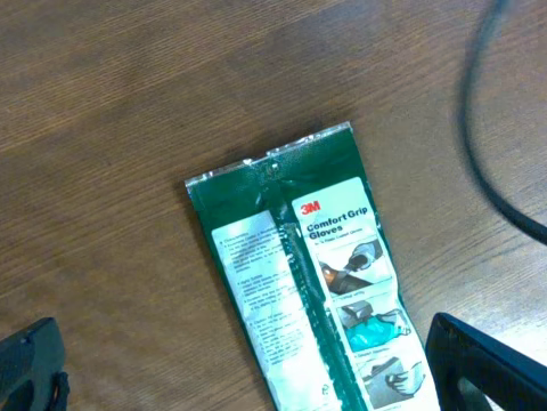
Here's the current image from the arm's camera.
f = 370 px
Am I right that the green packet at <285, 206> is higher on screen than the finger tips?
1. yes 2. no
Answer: 1
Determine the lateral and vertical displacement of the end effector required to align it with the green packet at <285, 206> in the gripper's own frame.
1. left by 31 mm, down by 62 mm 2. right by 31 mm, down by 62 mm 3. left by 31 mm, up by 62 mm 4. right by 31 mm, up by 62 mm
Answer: 2
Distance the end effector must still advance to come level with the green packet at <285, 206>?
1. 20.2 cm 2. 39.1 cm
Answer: 1
